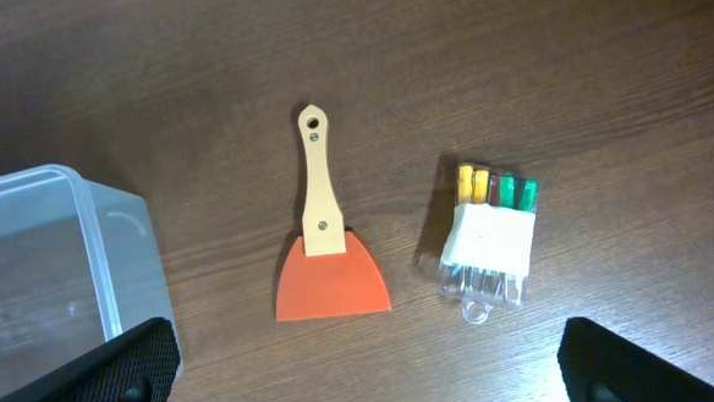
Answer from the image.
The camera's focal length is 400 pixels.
Operator: What distance separates the point at column 712, row 346 from the scraper at column 323, row 255?
a) 0.606 m
b) 0.336 m
c) 0.103 m
d) 0.186 m
Robot: b)
Operator: What distance separates the point at column 472, row 160 from the point at column 75, row 271?
a) 0.771 m
b) 0.176 m
c) 0.084 m
d) 0.369 m
Robot: d)
Operator: What distance separates the point at column 124, row 27 from the point at column 400, row 249?
a) 0.518 m
b) 0.336 m
Robot: b)
Operator: What distance separates the point at column 506, row 232 from the point at column 492, row 351?
a) 0.053 m
b) 0.106 m
c) 0.013 m
d) 0.027 m
Robot: b)
